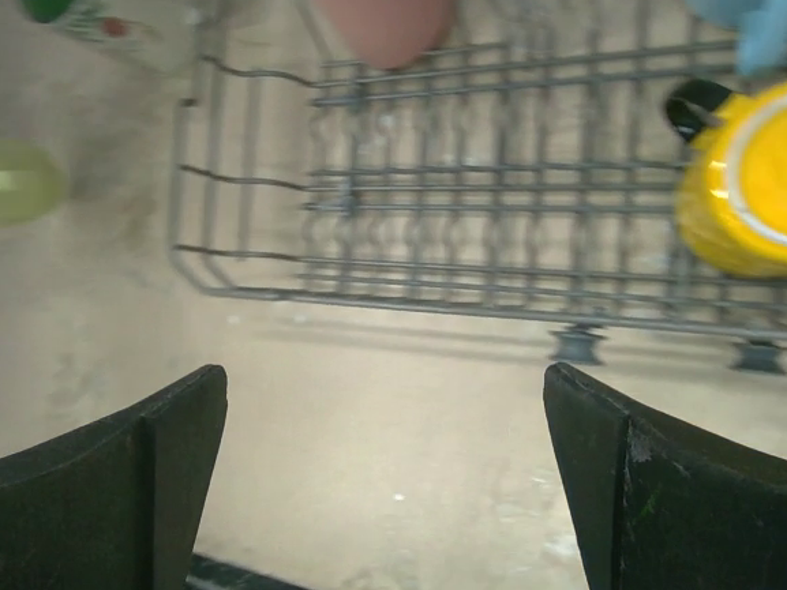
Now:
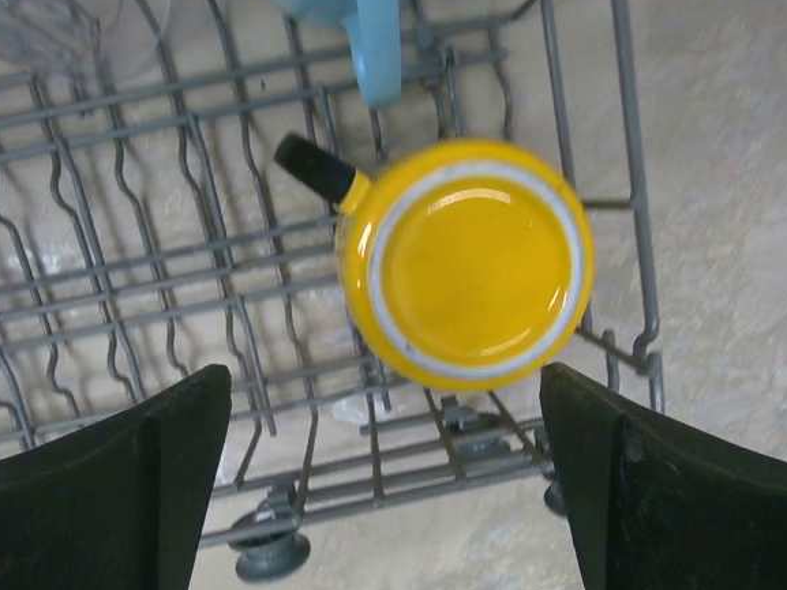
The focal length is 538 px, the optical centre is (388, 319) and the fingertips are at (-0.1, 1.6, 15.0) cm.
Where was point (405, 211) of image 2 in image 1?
[775, 114]
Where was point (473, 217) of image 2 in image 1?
out of view
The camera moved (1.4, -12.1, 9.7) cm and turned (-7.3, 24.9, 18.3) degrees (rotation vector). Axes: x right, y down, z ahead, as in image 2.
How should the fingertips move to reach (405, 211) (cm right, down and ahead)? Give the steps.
Same point in image 1: (775, 114)
Lens distortion: small
Corrected for the turn = (775, 114) rotated by (7.3, -24.9, -18.3) degrees = (427, 4)
Disparity in y = 4 - 211 = -207 px
Pixels from centre = 4 - 319 = -315 px
Depth = (focal length × move down - pixels from centre × move ahead) / disparity = (538 × (-12.1) - (-315) × 9.7) / (-207) = (-6509.8 - (-3055.5)) / (-207) = -3454.3 / (-207) = 16.7 cm
Right of the camera = (x - centre x) × depth / focal length = (405 - 388) × 16.7 / 538 = 0.5 cm
Down from the camera = (y - centre y) × depth / focal length = (211 - 319) × 16.7 / 538 = -3.4 cm
Offset = (right, down, depth) - fingertips = (0.5, -3.4, 16.7) - (-0.1, 1.6, 15.0) = (0.6, -5.0, 1.7) cm
Is that point where the fingertips would close? no
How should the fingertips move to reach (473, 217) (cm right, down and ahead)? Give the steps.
Same point in image 1: out of view, so can't triangulate
Estimated depth ≈ 16.5 cm
Right of the camera = (x - centre x) × depth / focal length = (473 - 388) × 16.5 / 538 = 2.6 cm
Down from the camera = (y - centre y) × depth / focal length = (217 - 319) × 16.5 / 538 = -3.1 cm
Offset = (right, down, depth) - fingertips = (2.6, -3.1, 16.5) - (-0.1, 1.6, 15.0) = (2.7, -4.7, 1.5) cm
Is that point where the fingertips would close? no
